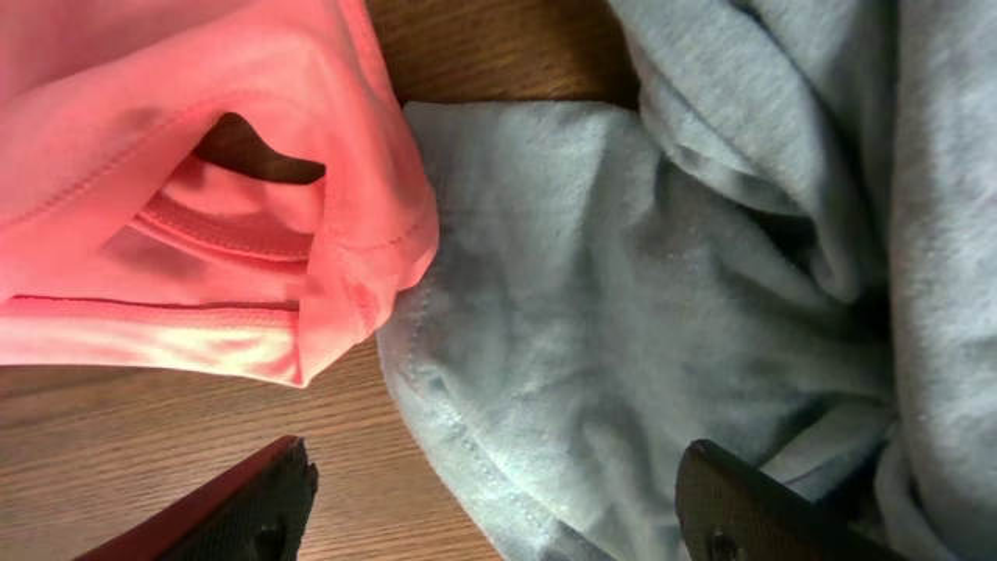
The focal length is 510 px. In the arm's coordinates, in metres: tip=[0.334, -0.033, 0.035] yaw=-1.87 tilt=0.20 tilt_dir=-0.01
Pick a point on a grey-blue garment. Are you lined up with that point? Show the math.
Grey-blue garment: at (623, 281)
Spot straight below the gripper: (501, 385)
Offset right in the picture ~ 0.029 m
Offset up in the picture ~ 0.029 m
Picture right, in the arm's axes = (cos(yaw), sin(yaw)) = (cos(-1.87), sin(-1.87)) = (-0.295, -0.956)
Picture up, in the arm's axes = (-sin(yaw), cos(yaw)) = (0.956, -0.295)
Move = offset right * picture right + offset up * picture up = 0.029 * (-0.295, -0.956) + 0.029 * (0.956, -0.295) = (0.019, -0.036) m
Target = tip + move = (0.334, -0.033) + (0.019, -0.036) = (0.353, -0.069) m
Distance to move = sqrt(0.019**2 + (-0.036)**2) = 0.041 m
Lined up (within 0.02 m)? 0.041 >= 0.02, so no
